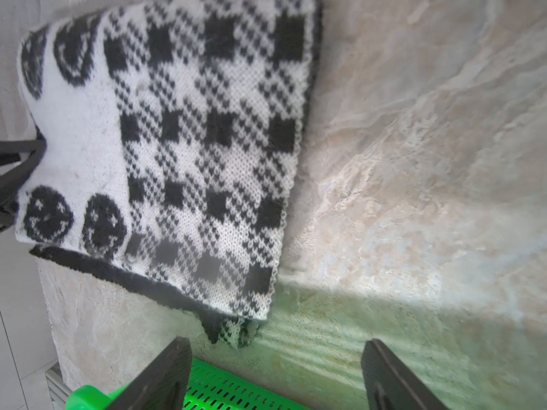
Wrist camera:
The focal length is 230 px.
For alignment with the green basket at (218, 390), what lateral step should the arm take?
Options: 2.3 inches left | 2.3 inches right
2.3 inches left
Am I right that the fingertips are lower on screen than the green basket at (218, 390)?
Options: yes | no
no
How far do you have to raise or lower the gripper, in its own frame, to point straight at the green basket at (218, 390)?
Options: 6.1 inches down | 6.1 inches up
6.1 inches down
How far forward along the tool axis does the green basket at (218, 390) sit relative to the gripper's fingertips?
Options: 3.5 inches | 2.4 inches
2.4 inches
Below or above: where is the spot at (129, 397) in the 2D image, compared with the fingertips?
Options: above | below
below
